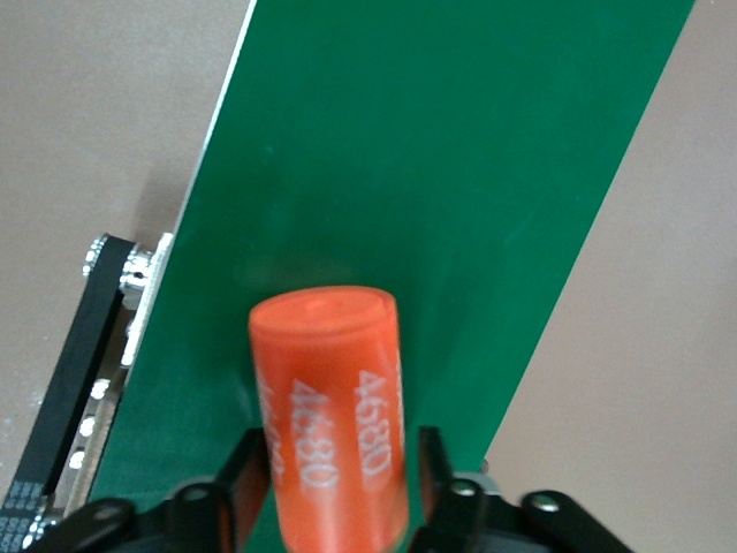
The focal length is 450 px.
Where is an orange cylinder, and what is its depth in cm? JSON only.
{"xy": [327, 419], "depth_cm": 12.5}
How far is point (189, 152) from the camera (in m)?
0.201
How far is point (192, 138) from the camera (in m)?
0.200
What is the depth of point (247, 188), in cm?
14.3
